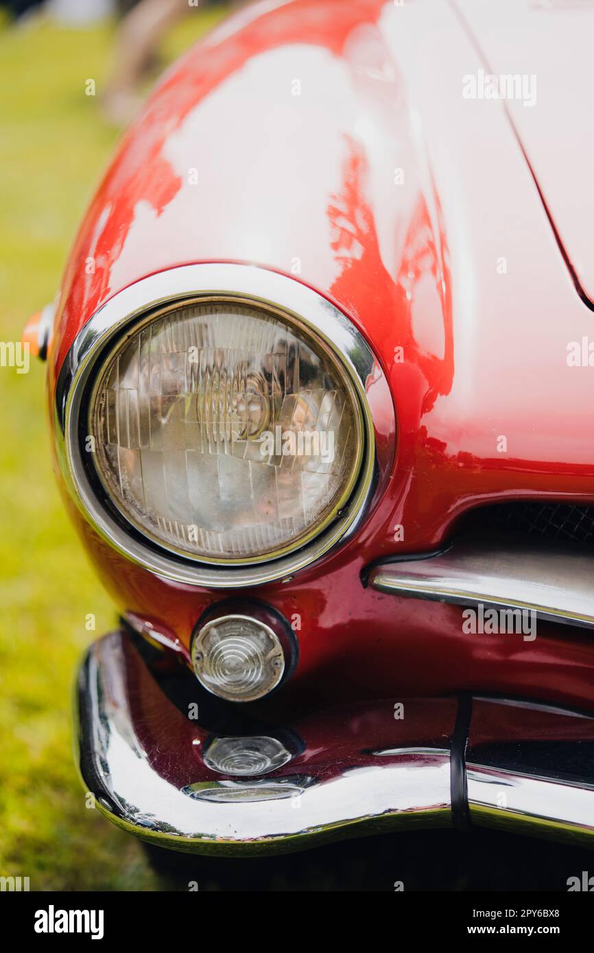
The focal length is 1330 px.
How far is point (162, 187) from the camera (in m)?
0.96
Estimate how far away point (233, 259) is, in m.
0.89
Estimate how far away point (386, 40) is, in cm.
108.6
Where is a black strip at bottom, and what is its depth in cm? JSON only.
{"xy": [461, 764], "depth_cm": 88.9}
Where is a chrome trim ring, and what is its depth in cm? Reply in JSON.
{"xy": [183, 293], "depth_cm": 87.9}
